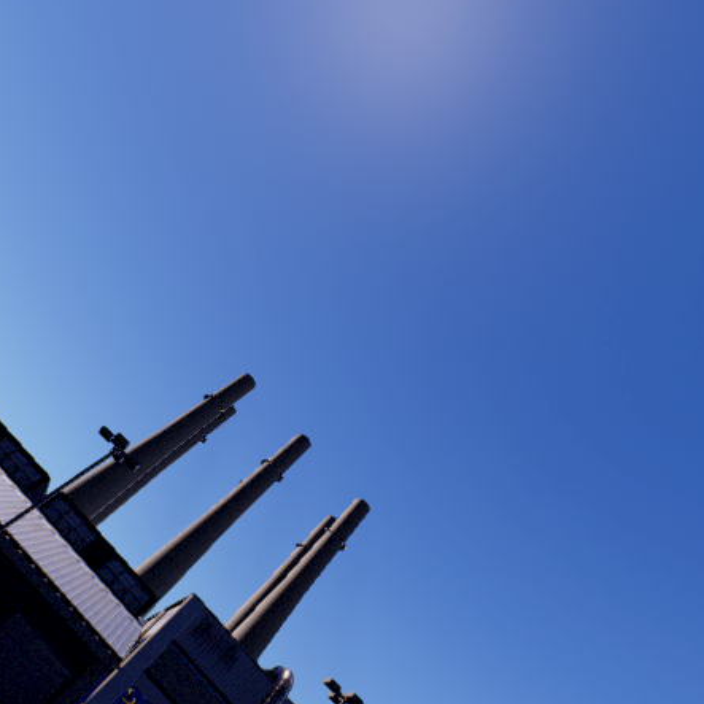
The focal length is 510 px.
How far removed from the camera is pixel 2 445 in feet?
120

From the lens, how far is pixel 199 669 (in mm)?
26448

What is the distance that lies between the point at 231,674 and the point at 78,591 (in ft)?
33.0

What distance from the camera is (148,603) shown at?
117ft

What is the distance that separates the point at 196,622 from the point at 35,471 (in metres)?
18.5

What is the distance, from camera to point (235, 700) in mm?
26544

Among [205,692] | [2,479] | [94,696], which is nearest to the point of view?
[94,696]

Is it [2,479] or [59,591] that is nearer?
[59,591]

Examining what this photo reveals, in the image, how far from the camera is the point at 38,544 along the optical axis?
28.7 meters

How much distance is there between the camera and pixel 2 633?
94.7 feet

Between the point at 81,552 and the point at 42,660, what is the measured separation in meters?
7.53

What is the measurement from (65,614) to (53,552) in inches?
179

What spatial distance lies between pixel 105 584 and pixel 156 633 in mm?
11423

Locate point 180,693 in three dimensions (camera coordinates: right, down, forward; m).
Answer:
(-9.23, 18.36, 25.57)

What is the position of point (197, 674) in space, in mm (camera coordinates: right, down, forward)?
(-8516, 17805, 26352)

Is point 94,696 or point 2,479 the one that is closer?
point 94,696

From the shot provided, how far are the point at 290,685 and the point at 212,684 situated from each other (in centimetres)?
430

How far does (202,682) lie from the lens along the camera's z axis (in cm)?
2632

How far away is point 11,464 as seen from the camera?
36.2 m

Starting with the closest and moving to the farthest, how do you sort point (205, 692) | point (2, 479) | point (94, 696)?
point (94, 696)
point (205, 692)
point (2, 479)

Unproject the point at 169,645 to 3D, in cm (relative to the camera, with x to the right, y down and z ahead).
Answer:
(-1009, 1626, 2647)

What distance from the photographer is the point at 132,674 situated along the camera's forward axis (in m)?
24.7
